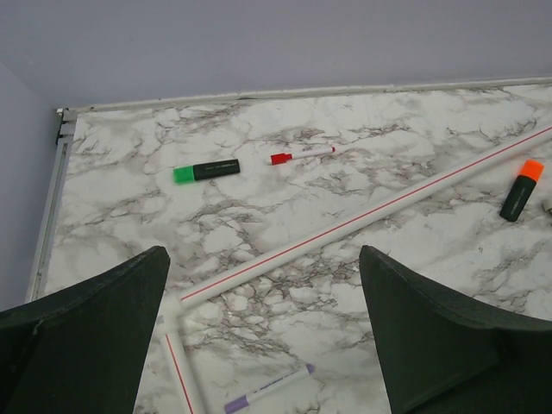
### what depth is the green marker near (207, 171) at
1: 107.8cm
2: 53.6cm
2

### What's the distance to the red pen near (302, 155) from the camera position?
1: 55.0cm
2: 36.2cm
1

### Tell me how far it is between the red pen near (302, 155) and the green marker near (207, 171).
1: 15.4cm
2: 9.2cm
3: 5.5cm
1

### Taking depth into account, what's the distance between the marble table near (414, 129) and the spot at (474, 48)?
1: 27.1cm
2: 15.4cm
2

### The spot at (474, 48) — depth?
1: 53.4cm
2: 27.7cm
1

